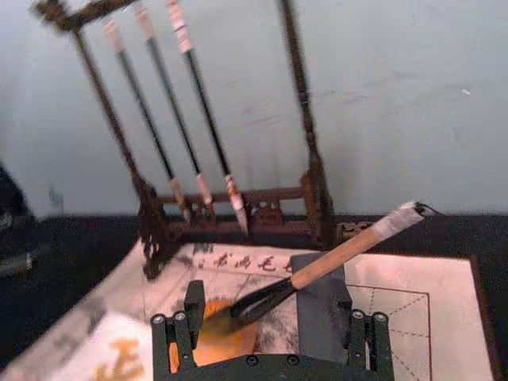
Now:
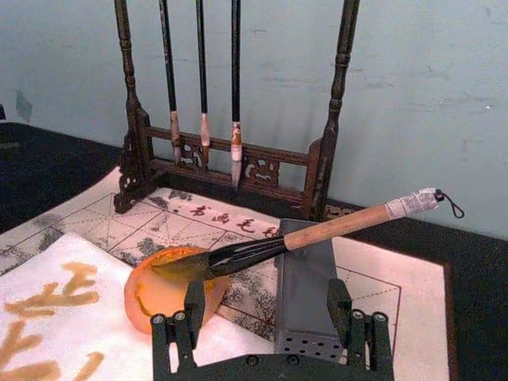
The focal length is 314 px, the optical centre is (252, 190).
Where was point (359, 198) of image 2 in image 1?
[373, 208]
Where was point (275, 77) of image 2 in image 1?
[258, 118]
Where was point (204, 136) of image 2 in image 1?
[205, 194]
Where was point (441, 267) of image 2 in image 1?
[468, 262]
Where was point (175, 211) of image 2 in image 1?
[200, 266]
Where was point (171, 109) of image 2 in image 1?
[170, 178]
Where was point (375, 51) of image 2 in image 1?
[340, 71]
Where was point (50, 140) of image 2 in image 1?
[83, 224]
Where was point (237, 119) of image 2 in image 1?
[228, 172]
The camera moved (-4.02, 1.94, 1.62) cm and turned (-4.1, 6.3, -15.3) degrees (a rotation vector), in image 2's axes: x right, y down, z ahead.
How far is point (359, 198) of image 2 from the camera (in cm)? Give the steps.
In image 1: (373, 208)
Lens distortion: small
Corrected for the turn = (373, 208) rotated by (4.1, -6.3, 15.3) degrees = (329, 211)
Disparity in x = 329 − 359 = -30 px
Pixels from centre = 329 − 252 = 77 px
Depth = (focal length × move right − pixels from centre × move ahead) ÷ disparity = (314 × (-4.02) − 77 × 1.62) ÷ (-30) = (-1262.28 − 124.74) ÷ (-30) = -1387.02 ÷ (-30) = 46.2 cm
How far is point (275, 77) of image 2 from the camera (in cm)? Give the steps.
In image 1: (258, 118)
Lens distortion: small
Corrected for the turn = (258, 118) rotated by (4.1, -6.3, 15.3) degrees = (246, 94)
Disparity in x = 246 − 275 = -29 px
Pixels from centre = 246 − 252 = -6 px
Depth = (focal length × move right − pixels from centre × move ahead) ÷ disparity = (314 × (-4.02) − (-6) × 1.62) ÷ (-29) = (-1262.28 − (-9.72)) ÷ (-29) = -1252.56 ÷ (-29) = 43.2 cm
